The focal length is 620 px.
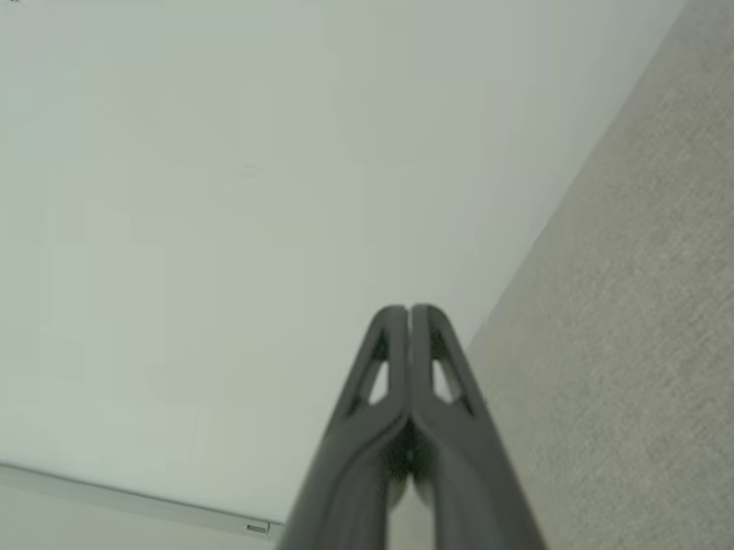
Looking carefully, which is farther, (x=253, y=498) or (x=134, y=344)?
(x=253, y=498)

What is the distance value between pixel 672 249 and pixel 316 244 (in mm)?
474

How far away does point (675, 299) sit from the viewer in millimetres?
258

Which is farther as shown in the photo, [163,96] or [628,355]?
[163,96]

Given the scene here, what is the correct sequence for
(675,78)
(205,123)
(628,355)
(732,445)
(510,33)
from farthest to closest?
1. (205,123)
2. (510,33)
3. (675,78)
4. (628,355)
5. (732,445)

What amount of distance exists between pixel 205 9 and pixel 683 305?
1.636 feet

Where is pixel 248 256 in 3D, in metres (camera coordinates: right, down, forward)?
(-0.137, -0.021, 0.724)

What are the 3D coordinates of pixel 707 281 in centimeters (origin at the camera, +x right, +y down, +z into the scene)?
(13.9, 0.3, 24.2)

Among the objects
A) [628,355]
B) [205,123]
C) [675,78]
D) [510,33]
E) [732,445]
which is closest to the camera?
[732,445]

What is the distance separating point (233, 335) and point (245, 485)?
0.318m

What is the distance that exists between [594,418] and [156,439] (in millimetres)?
796

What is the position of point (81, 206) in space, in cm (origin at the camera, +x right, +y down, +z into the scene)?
(-32.3, -7.8, 71.5)

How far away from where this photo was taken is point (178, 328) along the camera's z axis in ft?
2.634

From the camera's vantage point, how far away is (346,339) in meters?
0.777

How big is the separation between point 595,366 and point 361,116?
388mm

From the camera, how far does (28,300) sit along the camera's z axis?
0.780m

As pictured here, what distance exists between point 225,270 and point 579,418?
0.522m

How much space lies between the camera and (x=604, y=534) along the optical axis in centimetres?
25.6

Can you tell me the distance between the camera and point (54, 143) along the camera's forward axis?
0.673m

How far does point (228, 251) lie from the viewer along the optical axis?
2.373ft

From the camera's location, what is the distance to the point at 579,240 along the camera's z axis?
37.9cm

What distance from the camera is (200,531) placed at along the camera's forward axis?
1.020 metres

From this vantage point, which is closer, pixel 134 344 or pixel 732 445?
pixel 732 445
